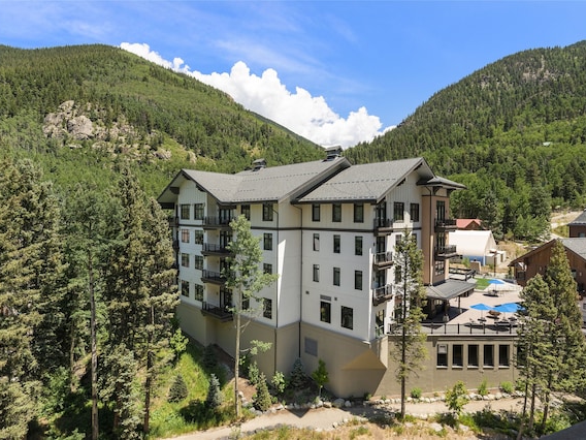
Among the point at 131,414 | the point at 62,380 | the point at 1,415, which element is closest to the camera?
the point at 1,415

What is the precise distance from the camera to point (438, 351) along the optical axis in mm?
25112

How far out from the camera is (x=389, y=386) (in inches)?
994

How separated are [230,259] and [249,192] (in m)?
7.48

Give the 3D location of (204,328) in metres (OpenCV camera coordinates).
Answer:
(-8.50, 10.48, 31.42)

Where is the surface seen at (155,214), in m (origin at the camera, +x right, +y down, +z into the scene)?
(-10.12, -0.41, 23.90)

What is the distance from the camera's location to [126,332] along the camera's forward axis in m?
21.2

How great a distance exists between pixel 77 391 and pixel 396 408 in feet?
82.0

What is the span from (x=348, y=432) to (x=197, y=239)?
2118cm

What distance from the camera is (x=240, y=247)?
23249mm

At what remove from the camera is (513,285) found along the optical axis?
132ft

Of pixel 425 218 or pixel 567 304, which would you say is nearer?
pixel 567 304

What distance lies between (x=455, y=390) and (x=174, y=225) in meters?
30.0

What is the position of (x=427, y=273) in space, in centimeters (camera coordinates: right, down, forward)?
(1190, 472, 2939)

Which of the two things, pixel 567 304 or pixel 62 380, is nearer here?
pixel 567 304

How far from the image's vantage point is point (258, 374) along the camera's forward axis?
26.6 metres

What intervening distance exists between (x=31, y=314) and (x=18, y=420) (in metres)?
5.34

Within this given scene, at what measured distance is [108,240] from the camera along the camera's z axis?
69.9 feet

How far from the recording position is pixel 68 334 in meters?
28.3

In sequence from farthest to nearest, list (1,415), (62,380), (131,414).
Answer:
(62,380), (131,414), (1,415)

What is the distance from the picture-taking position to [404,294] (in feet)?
72.3

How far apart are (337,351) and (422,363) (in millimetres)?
6567

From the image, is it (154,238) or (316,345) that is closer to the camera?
(154,238)
